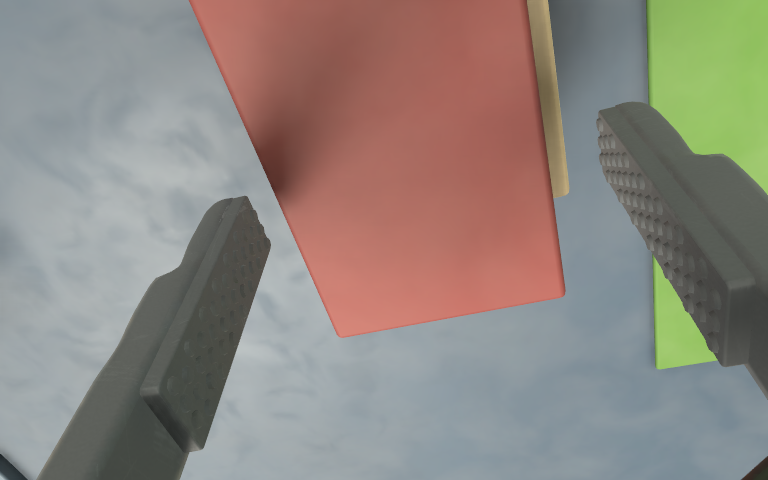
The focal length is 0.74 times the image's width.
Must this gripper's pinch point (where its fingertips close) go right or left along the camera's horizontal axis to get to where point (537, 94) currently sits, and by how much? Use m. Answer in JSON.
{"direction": "right", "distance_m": 0.027}

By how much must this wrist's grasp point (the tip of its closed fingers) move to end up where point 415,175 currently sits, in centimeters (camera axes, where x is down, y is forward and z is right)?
(-0.3, 1.0, -0.1)

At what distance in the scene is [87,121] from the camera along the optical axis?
24.7cm

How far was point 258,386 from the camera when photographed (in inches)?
13.37

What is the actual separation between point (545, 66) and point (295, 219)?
0.077 meters

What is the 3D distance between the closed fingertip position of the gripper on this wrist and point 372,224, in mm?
24

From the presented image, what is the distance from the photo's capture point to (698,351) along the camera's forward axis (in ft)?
1.005

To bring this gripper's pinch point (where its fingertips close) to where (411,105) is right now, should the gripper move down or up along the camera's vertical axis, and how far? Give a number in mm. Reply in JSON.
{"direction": "up", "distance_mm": 18}

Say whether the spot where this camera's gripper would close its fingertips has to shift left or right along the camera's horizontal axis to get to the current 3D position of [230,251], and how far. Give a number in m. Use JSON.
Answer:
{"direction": "left", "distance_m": 0.041}

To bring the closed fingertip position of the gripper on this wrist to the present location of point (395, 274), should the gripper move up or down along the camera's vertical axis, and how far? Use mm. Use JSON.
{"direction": "down", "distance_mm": 23}

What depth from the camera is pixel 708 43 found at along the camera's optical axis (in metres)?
0.216

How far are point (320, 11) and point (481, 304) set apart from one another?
9.1 cm

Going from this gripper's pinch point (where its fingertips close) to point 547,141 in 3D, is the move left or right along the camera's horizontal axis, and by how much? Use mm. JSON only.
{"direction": "right", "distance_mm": 37}

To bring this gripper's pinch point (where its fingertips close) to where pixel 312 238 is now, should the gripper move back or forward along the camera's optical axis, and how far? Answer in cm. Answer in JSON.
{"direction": "forward", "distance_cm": 2.2}

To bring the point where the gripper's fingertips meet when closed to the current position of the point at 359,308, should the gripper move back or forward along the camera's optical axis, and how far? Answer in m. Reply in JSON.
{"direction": "forward", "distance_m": 0.036}

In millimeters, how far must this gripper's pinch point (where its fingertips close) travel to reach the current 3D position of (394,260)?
32

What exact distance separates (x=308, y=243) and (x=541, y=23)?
3.26 inches

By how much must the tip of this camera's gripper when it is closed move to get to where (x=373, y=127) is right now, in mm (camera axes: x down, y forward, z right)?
(-14, 3, -11)

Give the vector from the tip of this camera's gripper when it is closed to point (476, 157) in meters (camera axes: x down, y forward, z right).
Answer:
(-0.007, 0.007, 0.014)

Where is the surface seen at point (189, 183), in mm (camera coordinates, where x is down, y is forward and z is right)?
(-26, 263, -89)
